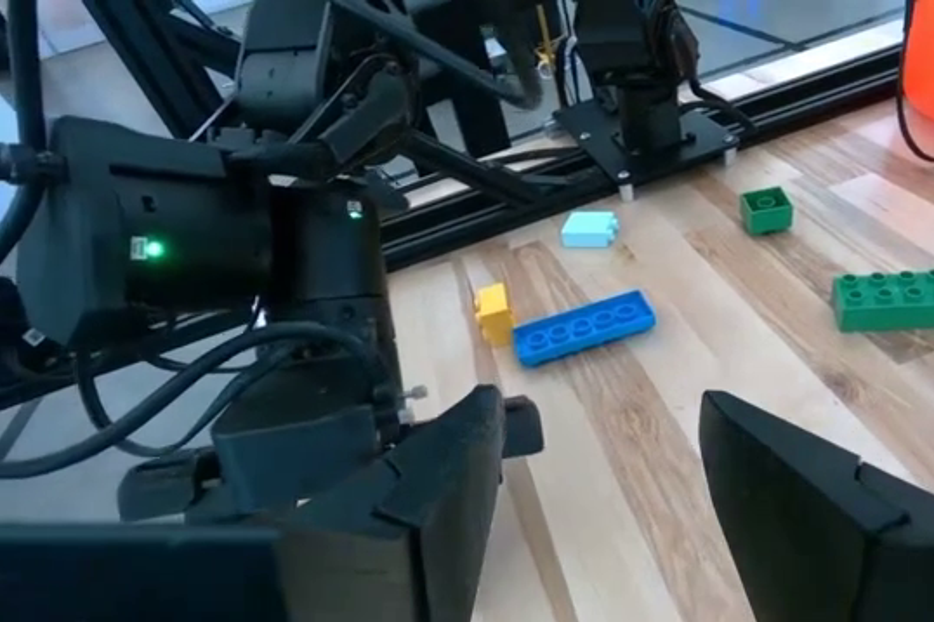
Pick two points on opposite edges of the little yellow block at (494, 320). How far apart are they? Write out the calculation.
True size ≈ 4.6 cm
Edges: (486, 285), (501, 346)
Size in the image = √((501 − 486)² + (346 − 285)²) = 63 px
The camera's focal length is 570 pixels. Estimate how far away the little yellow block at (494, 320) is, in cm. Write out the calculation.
Distance from the camera = focal length × true size ÷ size in the image = 570 × 4.6 ÷ 63 = 41.6 cm
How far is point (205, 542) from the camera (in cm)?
3.5
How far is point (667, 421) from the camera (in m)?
0.33
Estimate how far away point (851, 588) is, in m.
0.06
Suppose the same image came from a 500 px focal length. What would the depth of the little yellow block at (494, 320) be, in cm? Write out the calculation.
Distance from the camera = focal length × true size ÷ size in the image = 500 × 4.6 ÷ 63 = 36.5 cm
